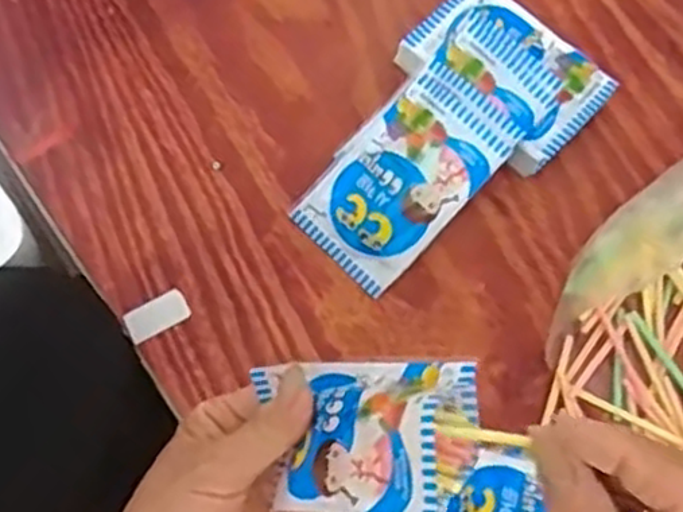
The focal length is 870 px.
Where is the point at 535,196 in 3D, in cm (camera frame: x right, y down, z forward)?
(10.7, -3.3, 48.4)

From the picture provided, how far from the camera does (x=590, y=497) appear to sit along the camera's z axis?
0.259 m

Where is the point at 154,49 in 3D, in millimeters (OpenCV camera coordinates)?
(-110, -121, 503)

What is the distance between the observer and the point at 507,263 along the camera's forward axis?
1.546ft

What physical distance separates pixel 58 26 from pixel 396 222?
235 mm

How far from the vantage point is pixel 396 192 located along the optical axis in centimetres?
45.8

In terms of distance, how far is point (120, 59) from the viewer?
0.499m

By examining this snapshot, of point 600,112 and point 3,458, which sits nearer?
point 3,458

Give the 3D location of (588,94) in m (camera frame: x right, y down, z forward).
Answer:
(0.136, -0.089, 0.487)

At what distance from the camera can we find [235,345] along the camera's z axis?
0.442m

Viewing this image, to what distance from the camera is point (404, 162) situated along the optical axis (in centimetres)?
45.7

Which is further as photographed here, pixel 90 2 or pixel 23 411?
pixel 90 2

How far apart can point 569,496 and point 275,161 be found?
0.898ft

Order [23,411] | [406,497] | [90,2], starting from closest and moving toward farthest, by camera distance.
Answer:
[406,497] < [23,411] < [90,2]

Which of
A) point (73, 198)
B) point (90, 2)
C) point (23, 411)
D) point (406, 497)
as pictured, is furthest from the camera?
point (90, 2)

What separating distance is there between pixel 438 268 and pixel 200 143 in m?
0.149

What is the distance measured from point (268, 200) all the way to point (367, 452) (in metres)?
0.196

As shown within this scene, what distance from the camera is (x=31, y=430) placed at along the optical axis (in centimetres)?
42.2

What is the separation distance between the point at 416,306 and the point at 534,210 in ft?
0.283

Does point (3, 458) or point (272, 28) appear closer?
point (3, 458)

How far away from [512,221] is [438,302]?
0.206 ft

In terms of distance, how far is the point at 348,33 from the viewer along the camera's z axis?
1.695ft

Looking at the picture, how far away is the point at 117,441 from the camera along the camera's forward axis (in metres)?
0.437
